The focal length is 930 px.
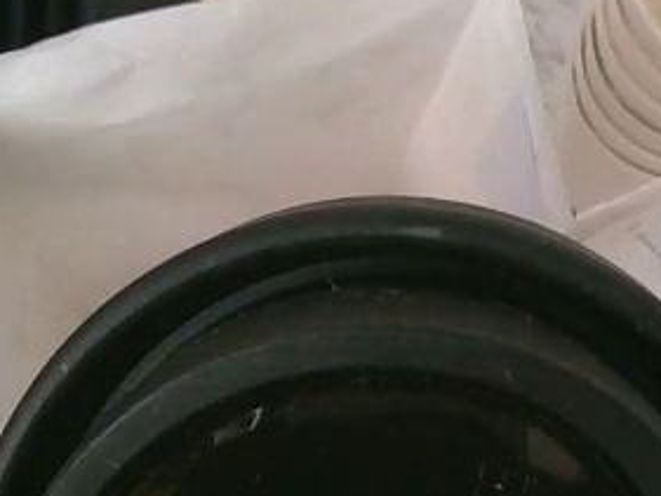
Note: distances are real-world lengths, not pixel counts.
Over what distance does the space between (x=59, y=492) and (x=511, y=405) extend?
0.04 m

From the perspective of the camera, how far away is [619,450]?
7.6 cm

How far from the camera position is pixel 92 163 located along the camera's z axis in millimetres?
211

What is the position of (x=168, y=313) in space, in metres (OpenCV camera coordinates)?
(-0.016, 0.007, 0.093)

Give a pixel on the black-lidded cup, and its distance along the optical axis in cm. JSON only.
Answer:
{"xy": [370, 466], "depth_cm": 8.0}

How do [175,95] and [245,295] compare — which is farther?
[175,95]

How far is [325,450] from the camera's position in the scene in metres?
0.08

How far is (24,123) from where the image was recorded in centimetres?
20.2

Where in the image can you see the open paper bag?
(229, 90)

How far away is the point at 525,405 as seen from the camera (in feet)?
0.26

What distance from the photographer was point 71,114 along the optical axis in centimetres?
20.7

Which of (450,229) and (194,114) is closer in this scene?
(450,229)

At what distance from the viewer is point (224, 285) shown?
0.09 m

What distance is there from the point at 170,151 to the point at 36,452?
0.421ft

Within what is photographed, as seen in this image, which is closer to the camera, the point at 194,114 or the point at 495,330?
the point at 495,330

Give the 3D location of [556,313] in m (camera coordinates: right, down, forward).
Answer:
(0.022, 0.007, 0.090)

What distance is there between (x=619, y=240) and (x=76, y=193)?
1.007 feet

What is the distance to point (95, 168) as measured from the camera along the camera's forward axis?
0.21 meters

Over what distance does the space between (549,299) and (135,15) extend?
0.16 m
